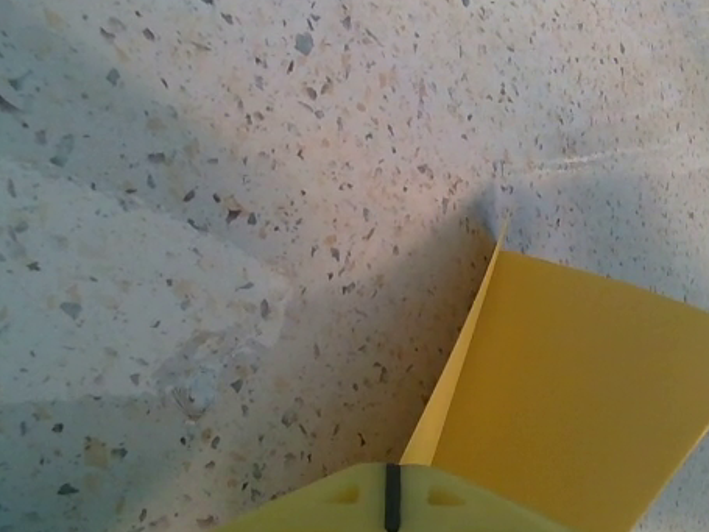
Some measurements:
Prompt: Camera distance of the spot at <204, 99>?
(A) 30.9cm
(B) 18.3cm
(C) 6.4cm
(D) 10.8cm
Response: D

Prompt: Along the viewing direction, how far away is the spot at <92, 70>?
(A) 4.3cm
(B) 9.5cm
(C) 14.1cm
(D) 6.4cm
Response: B

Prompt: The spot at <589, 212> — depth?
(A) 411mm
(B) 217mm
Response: B

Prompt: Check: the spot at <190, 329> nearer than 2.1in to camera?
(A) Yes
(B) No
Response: B

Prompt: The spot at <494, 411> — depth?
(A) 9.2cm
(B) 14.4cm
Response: B

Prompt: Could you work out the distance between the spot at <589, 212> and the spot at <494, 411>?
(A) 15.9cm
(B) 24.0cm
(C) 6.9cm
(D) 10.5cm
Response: D

